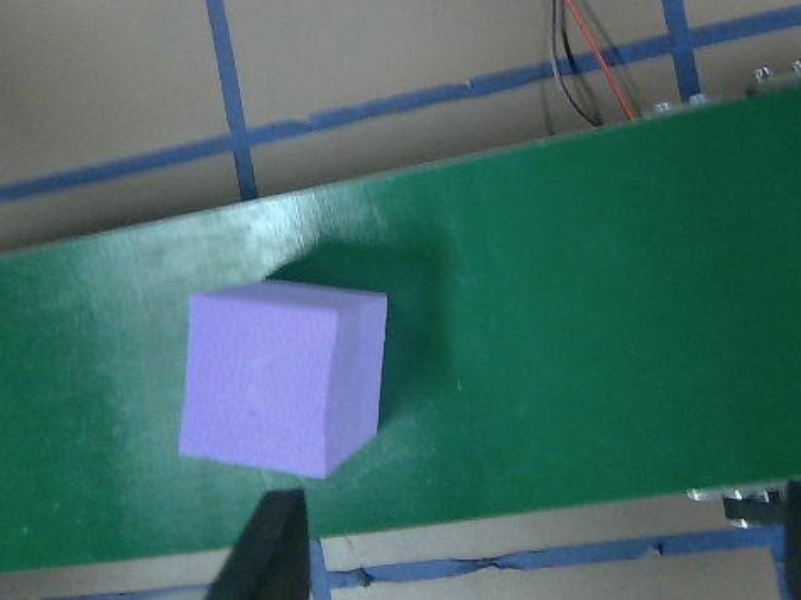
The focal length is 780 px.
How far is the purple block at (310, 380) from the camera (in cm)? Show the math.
True size ≈ 7.6 cm
Endpoints: (187, 370), (379, 386)
Apparent size = √((379 - 187)² + (386 - 370)²) = 193 px
Distance = focal length · true size / apparent size = 780 · 7.6 / 193 = 30.7 cm
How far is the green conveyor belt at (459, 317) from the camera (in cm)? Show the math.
True size ≈ 14.7 cm
Endpoints: (439, 164), (485, 514)
Apparent size = √((485 - 439)² + (514 - 164)²) = 353 px
Distance = focal length · true size / apparent size = 780 · 14.7 / 353 = 32.5 cm
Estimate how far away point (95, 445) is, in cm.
36.0
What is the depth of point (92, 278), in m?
0.359
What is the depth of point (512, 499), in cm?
32.3
